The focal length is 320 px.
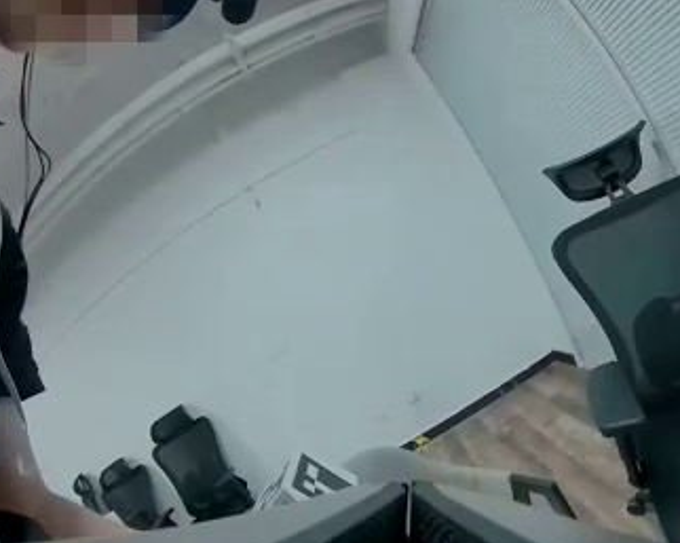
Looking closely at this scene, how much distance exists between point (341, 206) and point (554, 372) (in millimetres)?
1882

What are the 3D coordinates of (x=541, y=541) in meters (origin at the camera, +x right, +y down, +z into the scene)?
(0.044, 0.062, 0.047)

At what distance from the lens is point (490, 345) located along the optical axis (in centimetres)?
198.6

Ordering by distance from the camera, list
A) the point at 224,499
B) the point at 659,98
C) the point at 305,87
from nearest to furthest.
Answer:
the point at 659,98
the point at 224,499
the point at 305,87

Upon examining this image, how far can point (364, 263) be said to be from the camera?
2127 millimetres

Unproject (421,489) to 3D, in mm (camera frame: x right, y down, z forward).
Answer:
(23, 69, 84)

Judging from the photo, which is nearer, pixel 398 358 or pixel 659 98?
pixel 659 98

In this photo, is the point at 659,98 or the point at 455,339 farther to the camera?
the point at 455,339

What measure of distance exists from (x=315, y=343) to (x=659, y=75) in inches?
84.63

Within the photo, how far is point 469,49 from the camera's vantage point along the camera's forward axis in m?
1.446

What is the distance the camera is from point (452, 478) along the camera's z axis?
585 millimetres

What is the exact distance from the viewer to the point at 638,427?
12.12 inches

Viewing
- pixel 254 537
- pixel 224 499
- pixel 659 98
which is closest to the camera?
pixel 254 537

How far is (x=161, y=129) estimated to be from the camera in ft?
7.049

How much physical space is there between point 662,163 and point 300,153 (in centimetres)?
206.0

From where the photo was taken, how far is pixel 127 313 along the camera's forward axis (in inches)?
90.60

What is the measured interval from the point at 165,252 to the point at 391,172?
5.520 feet

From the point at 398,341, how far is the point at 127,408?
2.106 metres

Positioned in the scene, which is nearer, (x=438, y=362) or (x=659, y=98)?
(x=659, y=98)

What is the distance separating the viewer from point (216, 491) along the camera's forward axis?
70.98 inches

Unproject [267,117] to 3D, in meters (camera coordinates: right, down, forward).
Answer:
(-0.550, -1.117, 2.329)

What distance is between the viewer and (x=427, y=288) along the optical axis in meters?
2.061

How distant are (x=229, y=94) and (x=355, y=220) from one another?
1417 millimetres
